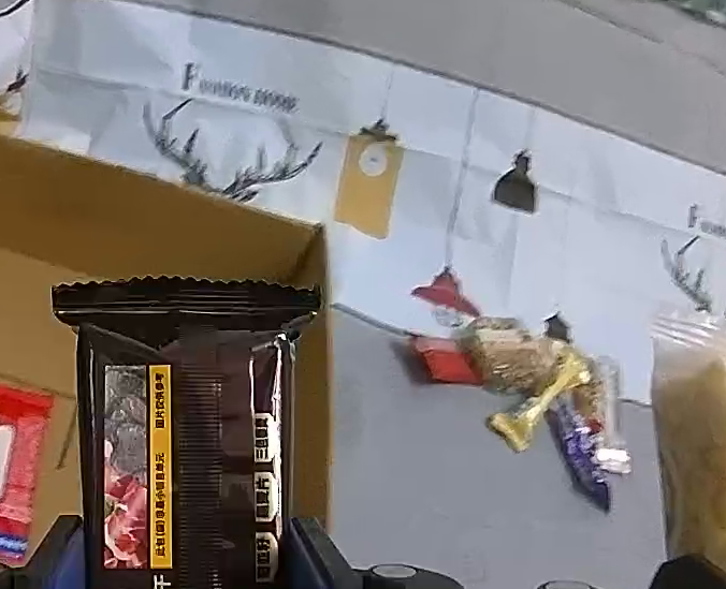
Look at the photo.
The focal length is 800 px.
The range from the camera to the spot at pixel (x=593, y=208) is 0.894 metres.
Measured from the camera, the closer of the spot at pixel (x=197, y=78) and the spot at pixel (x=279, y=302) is the spot at pixel (x=279, y=302).
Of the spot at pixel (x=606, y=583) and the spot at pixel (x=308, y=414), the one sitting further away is the spot at pixel (x=606, y=583).
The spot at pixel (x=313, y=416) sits 0.463 metres from the camera.
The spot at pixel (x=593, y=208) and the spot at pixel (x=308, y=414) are 0.548 metres apart.
